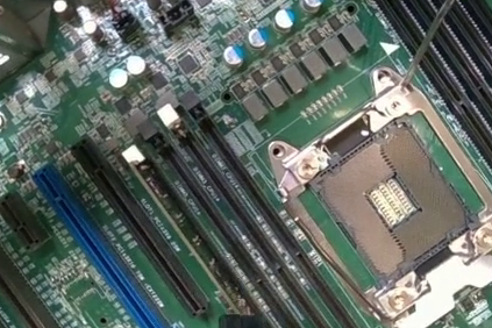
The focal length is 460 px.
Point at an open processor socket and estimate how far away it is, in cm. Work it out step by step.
Pixel: (393, 200)
Edge pixels: (340, 127), (458, 292)
Size in pixels = sqrt((458 - 340)^2 + (292 - 127)^2) = 203 px
Actual size ≈ 8.5 cm
Distance from the camera = focal length * actual size / size in pixels = 460 * 8.5 / 203 = 19.3 cm
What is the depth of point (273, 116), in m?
0.20
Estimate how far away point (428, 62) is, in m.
0.20
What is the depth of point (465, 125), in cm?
19.7
